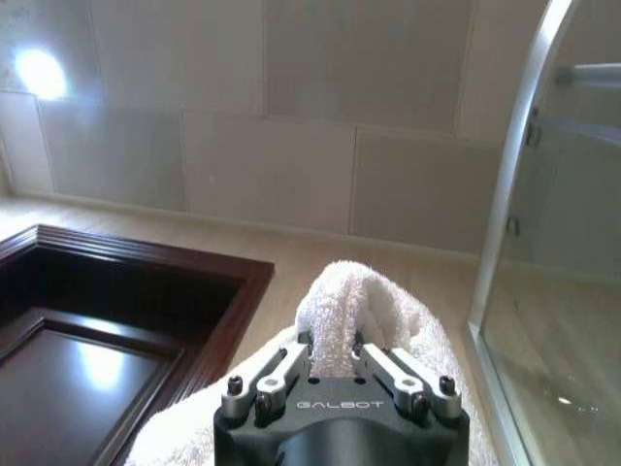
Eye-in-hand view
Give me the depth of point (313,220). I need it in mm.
1118 millimeters

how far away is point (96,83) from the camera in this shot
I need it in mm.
1133 millimeters

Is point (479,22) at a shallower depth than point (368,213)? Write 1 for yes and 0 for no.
1

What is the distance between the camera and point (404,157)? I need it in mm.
997 millimeters

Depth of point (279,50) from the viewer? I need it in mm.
982 millimeters

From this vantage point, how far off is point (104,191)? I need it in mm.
1259 millimeters

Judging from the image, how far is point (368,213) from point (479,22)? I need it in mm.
510 millimeters

